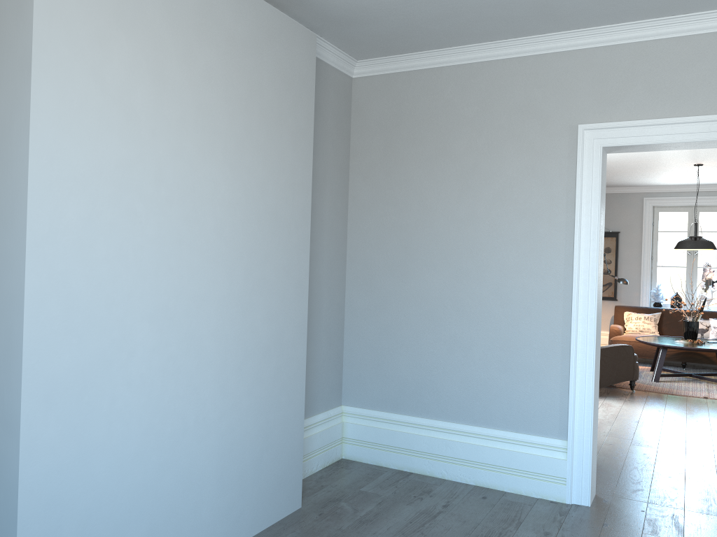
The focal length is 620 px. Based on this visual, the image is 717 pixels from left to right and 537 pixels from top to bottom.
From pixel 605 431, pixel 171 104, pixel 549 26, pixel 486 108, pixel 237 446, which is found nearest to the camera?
pixel 171 104

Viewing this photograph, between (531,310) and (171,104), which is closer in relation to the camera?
(171,104)

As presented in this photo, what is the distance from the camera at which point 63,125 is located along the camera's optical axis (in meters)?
2.06

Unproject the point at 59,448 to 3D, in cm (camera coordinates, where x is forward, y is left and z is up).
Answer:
(208, 100, -62)

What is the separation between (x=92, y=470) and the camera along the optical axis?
220 centimetres

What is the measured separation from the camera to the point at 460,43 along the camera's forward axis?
12.6 feet

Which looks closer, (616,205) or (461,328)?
(461,328)

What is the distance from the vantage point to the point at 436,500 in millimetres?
3582

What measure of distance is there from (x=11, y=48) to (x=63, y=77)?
170 millimetres

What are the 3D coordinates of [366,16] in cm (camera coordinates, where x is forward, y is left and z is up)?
(347, -5, 139)

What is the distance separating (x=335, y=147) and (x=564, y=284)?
172 cm

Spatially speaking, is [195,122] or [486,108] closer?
[195,122]

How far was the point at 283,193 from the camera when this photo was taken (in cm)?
318

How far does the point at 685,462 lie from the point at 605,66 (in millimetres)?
2863

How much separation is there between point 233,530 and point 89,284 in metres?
1.43

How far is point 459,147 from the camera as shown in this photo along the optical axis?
3.97m

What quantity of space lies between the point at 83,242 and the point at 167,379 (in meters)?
0.68

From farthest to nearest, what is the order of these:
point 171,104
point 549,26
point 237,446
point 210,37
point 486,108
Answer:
point 486,108 → point 549,26 → point 237,446 → point 210,37 → point 171,104

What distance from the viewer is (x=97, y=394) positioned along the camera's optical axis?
2.21 metres

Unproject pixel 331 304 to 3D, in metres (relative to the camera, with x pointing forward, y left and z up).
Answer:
(4.19, 0.18, -0.27)

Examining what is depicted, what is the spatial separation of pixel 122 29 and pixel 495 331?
8.73ft

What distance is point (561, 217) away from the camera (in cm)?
367

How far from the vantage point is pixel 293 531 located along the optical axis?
10.2 ft
